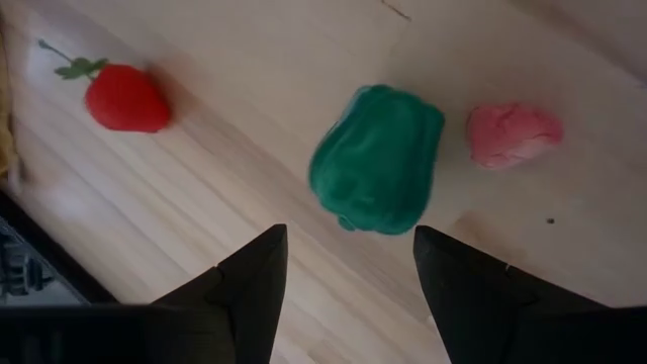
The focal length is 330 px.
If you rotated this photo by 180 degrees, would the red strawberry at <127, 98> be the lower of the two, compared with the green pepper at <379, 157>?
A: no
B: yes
B
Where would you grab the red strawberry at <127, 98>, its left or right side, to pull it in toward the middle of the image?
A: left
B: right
B
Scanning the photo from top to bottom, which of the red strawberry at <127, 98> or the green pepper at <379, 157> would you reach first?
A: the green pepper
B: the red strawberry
B
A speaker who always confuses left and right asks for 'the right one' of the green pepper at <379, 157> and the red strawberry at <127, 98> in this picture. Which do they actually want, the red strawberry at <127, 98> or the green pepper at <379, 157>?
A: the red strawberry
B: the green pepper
A
